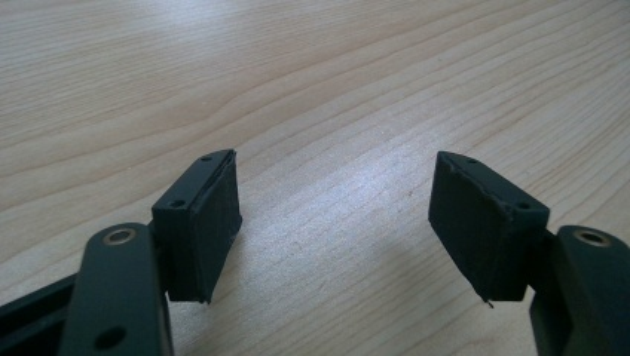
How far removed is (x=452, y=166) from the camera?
0.090 m

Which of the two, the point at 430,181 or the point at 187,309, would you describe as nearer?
the point at 187,309

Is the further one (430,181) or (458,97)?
(458,97)

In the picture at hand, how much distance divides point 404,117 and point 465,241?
7.5 centimetres

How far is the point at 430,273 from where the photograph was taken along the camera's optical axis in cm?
11.3

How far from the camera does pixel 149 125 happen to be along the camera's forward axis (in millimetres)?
128

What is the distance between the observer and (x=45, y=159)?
0.381ft

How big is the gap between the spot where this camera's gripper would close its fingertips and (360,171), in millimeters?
26

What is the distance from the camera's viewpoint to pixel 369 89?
0.499 feet

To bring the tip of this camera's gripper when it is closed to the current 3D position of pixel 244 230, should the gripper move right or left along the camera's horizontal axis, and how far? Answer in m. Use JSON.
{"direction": "left", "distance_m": 0.029}

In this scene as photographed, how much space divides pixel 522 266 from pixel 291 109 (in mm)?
102

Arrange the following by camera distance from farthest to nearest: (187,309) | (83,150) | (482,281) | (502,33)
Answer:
(502,33), (83,150), (187,309), (482,281)

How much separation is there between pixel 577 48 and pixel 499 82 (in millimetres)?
69

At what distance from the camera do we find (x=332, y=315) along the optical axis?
10.3 centimetres

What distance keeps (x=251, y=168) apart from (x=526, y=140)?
126 mm

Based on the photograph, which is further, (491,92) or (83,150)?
(491,92)

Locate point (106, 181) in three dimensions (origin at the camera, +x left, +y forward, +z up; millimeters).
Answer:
(75, 115, -1)

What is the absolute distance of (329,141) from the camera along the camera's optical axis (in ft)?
0.443

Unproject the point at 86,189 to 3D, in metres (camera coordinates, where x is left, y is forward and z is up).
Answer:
(0.080, 0.113, -0.004)

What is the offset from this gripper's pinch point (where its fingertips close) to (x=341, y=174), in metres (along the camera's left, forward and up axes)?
(-0.006, 0.021, -0.003)

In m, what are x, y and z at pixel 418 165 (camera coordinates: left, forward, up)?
(-0.043, 0.135, 0.005)

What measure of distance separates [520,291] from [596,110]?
146 mm

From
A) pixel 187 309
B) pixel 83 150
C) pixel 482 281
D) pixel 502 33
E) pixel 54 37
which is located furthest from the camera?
pixel 502 33

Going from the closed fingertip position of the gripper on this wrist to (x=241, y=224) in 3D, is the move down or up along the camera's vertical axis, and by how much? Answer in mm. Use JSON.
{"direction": "down", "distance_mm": 21}

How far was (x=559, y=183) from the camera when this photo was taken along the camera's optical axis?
14.0cm

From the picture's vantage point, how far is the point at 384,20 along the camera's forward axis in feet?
0.587
